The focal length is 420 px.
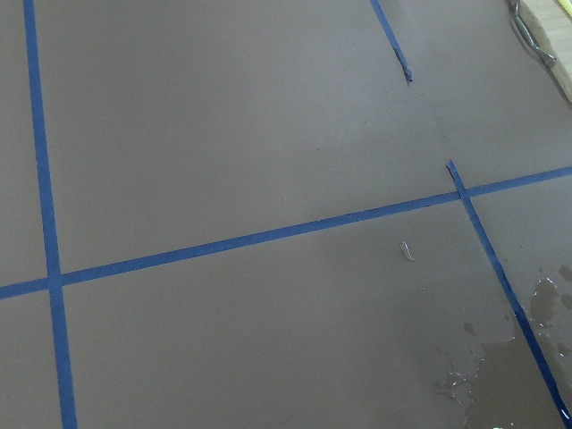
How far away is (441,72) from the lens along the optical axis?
51.0 centimetres

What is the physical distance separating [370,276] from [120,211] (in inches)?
9.39

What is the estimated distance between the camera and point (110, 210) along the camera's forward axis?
373 millimetres

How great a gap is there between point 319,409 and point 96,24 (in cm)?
44.4

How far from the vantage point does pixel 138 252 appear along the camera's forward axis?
36.4 centimetres

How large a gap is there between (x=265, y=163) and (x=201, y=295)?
0.146 metres

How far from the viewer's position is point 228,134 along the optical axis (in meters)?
0.424

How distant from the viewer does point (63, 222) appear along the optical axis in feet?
1.186

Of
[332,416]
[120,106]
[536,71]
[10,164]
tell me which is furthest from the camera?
[536,71]

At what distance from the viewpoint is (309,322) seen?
369 millimetres

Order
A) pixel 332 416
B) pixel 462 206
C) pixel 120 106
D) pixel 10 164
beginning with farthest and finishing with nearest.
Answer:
pixel 462 206, pixel 120 106, pixel 10 164, pixel 332 416

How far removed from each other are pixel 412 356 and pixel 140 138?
0.327 m

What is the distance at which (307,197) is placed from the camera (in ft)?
1.357

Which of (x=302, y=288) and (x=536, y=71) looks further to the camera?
(x=536, y=71)

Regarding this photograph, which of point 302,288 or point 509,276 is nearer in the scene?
point 302,288

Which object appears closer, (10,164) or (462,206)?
(10,164)

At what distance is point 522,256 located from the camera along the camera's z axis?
0.434 meters

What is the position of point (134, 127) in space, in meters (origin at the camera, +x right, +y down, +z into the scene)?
(-0.149, -0.088, 0.408)

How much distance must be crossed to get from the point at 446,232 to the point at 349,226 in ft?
0.342

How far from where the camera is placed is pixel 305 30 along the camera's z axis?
495 millimetres

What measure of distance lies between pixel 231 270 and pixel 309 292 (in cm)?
7.3

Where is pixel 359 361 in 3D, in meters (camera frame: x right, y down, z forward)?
(0.064, 0.127, 0.364)

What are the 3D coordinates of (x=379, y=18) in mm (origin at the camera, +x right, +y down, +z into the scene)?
(117, -251, 525)
